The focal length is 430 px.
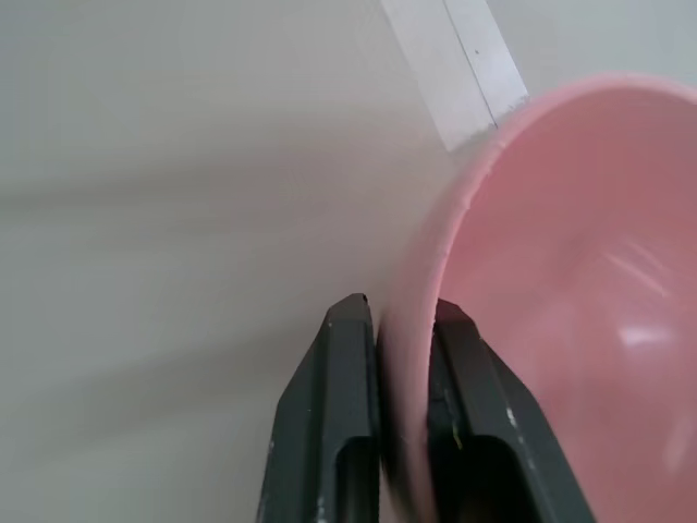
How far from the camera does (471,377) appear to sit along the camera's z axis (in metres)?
0.063

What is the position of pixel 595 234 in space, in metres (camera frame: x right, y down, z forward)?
(0.075, -0.008, 0.126)

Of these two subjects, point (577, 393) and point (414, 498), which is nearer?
point (414, 498)

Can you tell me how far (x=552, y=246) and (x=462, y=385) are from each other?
0.263ft

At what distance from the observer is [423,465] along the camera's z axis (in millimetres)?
61

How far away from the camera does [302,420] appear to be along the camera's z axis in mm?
59

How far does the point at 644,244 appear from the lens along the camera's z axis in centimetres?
12.8

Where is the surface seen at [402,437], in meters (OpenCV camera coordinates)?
(0.009, 0.026, 0.063)

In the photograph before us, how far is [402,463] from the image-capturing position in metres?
0.063

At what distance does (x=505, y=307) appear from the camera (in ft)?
0.405

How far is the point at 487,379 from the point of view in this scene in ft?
0.206

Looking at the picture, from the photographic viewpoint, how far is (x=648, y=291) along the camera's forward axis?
0.434 ft

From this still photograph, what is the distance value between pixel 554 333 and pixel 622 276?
1.11 inches

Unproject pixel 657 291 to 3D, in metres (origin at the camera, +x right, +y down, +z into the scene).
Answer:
(0.098, 0.009, 0.132)

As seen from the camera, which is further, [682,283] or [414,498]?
[682,283]

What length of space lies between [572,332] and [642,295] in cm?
2.6

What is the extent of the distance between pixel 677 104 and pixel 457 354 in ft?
0.216

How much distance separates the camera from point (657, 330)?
13.4 cm

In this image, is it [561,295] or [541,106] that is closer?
[541,106]

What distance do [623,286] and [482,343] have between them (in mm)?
90
